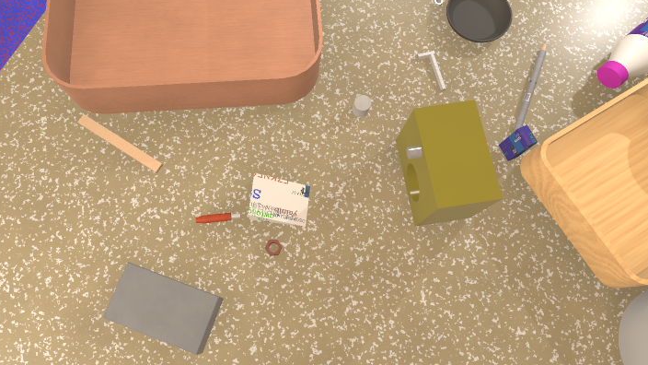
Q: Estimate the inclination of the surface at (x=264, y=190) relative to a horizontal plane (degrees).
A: Roughly 25°.
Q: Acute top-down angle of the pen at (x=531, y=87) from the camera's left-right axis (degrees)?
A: Roughly 67°.
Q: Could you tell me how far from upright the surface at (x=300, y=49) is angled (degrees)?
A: Roughly 90°.
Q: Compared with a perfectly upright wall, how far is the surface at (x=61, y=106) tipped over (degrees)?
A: Roughly 90°.
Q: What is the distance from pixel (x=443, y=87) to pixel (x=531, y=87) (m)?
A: Roughly 0.10m.
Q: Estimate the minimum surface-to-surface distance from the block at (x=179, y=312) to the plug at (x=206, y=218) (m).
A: Roughly 0.06m.
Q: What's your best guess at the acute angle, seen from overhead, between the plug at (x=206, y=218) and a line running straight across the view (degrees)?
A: Roughly 7°.
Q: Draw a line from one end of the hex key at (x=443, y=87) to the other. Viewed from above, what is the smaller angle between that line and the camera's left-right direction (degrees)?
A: Roughly 76°.
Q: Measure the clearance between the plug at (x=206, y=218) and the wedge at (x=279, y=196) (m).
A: Roughly 0.01m.
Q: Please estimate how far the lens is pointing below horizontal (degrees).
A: Roughly 75°.
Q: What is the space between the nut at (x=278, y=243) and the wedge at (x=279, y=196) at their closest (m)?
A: Roughly 0.02m.
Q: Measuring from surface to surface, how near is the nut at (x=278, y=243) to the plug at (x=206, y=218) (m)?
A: Roughly 0.04m.
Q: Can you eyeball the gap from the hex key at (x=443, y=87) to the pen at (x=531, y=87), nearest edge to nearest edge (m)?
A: Roughly 0.09m.
